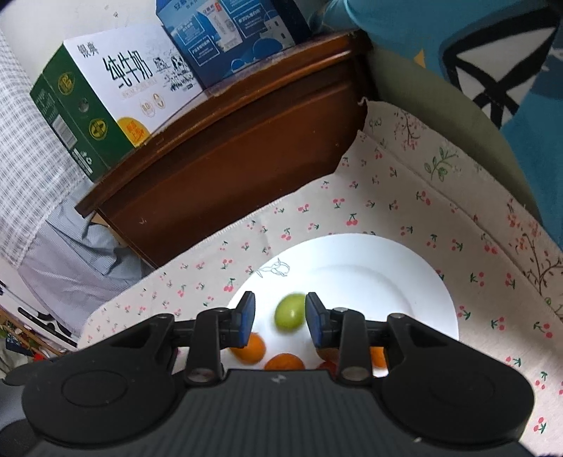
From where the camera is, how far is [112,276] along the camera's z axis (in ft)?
1.874

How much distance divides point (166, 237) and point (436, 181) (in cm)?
39.5

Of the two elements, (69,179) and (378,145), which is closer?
(378,145)

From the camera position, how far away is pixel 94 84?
0.229m

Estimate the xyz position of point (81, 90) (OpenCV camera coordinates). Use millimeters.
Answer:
(-251, -187, 223)

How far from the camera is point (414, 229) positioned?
22.2cm

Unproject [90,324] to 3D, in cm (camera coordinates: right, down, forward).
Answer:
(-35.1, 16.4, 37.8)

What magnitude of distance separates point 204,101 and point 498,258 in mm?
319

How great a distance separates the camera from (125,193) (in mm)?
345

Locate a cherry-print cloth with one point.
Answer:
(387, 218)

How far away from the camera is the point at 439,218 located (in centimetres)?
19.5

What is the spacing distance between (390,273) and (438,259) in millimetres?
46

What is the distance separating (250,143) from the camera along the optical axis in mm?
317

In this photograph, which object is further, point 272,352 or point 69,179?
point 69,179

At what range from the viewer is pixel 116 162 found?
30.1 centimetres

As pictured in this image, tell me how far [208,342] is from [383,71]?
0.981 ft

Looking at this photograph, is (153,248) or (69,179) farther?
(69,179)

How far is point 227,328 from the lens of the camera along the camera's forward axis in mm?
98
